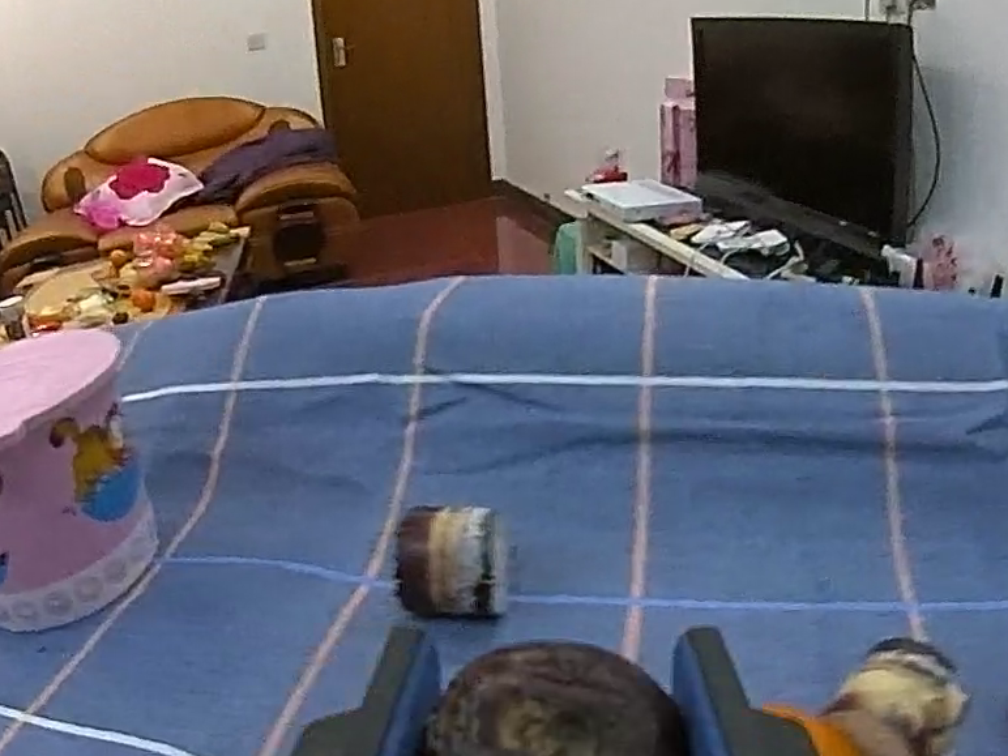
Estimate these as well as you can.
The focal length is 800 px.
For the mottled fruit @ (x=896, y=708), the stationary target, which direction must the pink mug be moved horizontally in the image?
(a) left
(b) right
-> b
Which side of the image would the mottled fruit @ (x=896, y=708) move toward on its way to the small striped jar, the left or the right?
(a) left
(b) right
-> a
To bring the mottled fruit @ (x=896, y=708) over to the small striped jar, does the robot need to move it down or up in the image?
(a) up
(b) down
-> a
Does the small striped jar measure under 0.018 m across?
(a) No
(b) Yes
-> a
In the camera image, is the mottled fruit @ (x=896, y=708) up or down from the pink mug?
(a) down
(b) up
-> a
